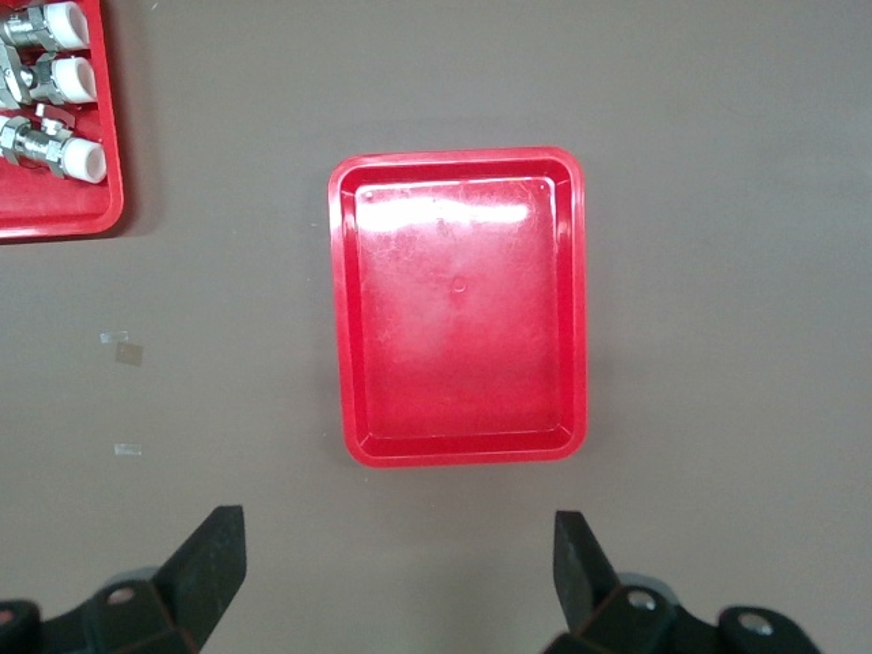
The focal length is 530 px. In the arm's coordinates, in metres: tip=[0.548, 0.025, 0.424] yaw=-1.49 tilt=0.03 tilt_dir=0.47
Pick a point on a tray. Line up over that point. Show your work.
Tray: at (458, 245)
Going straight down, the gripper lands at: (431, 350)
Error right in the image ~ 0.030 m
Error up in the image ~ 0.115 m
Image right, in the arm's axes = (cos(yaw), sin(yaw)) = (cos(-1.49), sin(-1.49)) = (0.081, -0.997)
Image up, in the arm's axes = (-sin(yaw), cos(yaw)) = (0.997, 0.081)
Move = error right * image right + error up * image up = 0.030 * (0.081, -0.997) + 0.115 * (0.997, 0.081) = (0.117, -0.021) m
Goal = tip + move = (0.548, 0.025) + (0.117, -0.021) = (0.665, 0.004) m
Distance to move = sqrt(0.117**2 + (-0.021)**2) = 0.119 m
Lined up before the move (within 0.02 m)? 0.119 >= 0.02, so no
